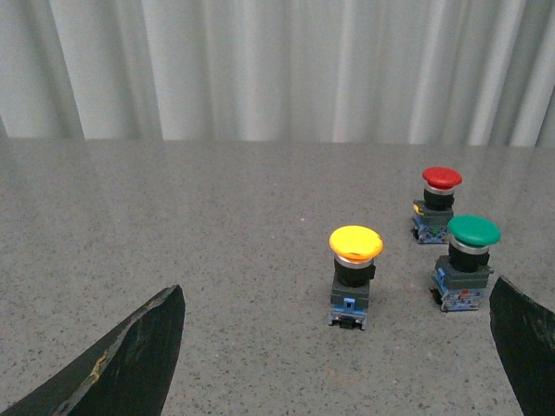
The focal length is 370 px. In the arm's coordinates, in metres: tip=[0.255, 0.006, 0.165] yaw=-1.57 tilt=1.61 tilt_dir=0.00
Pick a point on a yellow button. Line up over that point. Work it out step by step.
Yellow button: at (354, 275)
Spot straight below the gripper: below the picture
Offset right in the picture ≈ 0.034 m
Offset up in the picture ≈ 0.134 m
Picture right, in the arm's axes = (cos(yaw), sin(yaw)) = (cos(-1.57), sin(-1.57)) = (0.001, -1.000)
Picture up, in the arm's axes = (-sin(yaw), cos(yaw)) = (1.000, 0.001)
Move = offset right × picture right + offset up × picture up = 0.034 × (0.001, -1.000) + 0.134 × (1.000, 0.001) = (0.134, -0.034) m
New position = tip + move = (0.255, 0.006) + (0.134, -0.034) = (0.389, -0.028) m
Distance to move = √(0.134² + (-0.034)²) = 0.138 m
Lined up to begin with (within 0.02 m)? 0.138 ≥ 0.02, so no
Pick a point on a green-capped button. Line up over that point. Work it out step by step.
Green-capped button: at (466, 261)
Spot straight below the gripper: below the picture
Offset right in the picture ≈ 0.124 m
Offset up in the picture ≈ 0.154 m
Picture right, in the arm's axes = (cos(yaw), sin(yaw)) = (cos(-1.57), sin(-1.57)) = (0.001, -1.000)
Picture up, in the arm's axes = (-sin(yaw), cos(yaw)) = (1.000, 0.001)
Move = offset right × picture right + offset up × picture up = 0.124 × (0.001, -1.000) + 0.154 × (1.000, 0.001) = (0.154, -0.124) m
New position = tip + move = (0.255, 0.006) + (0.154, -0.124) = (0.409, -0.118) m
Distance to move = √(0.154² + (-0.124)²) = 0.198 m
Lined up to begin with (within 0.02 m)? 0.198 ≥ 0.02, so no
